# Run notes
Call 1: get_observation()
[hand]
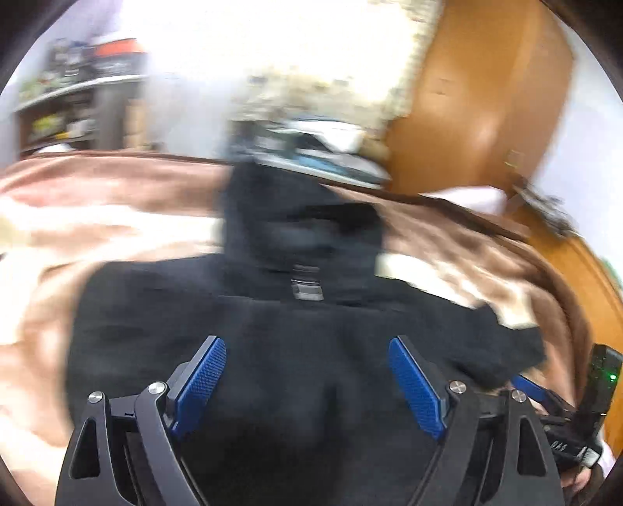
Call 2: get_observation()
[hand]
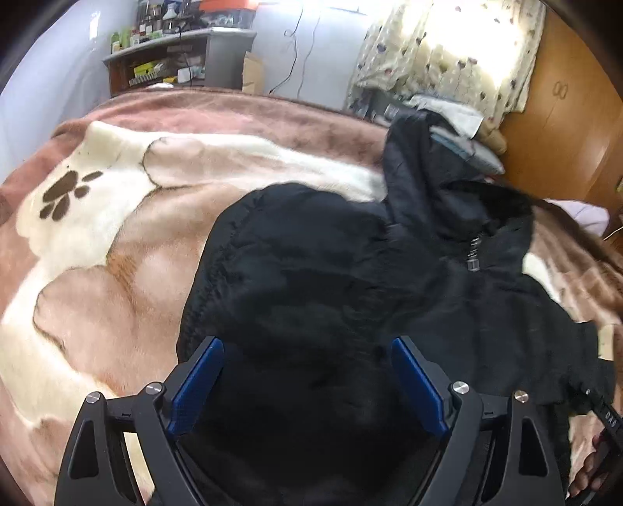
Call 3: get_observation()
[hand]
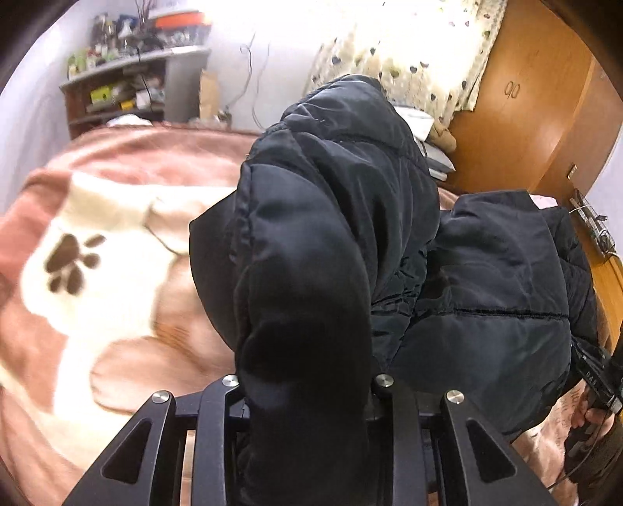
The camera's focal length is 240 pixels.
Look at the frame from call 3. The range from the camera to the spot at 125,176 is 293 mm.
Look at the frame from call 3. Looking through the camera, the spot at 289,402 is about 68 mm away.
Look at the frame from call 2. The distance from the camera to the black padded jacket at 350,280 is 138 mm.
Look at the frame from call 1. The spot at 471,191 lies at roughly 711 mm from the camera.
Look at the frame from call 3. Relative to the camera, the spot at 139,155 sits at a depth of 346 mm.
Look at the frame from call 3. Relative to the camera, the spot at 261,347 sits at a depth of 74 mm.
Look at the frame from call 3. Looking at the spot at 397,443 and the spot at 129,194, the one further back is the spot at 129,194.
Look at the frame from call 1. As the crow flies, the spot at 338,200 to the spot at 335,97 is 1138 mm.
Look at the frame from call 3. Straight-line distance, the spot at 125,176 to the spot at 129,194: 66 mm.
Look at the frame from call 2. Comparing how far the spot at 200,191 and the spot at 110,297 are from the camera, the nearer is the spot at 110,297.
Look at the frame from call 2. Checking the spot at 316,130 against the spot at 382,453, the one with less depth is the spot at 382,453.
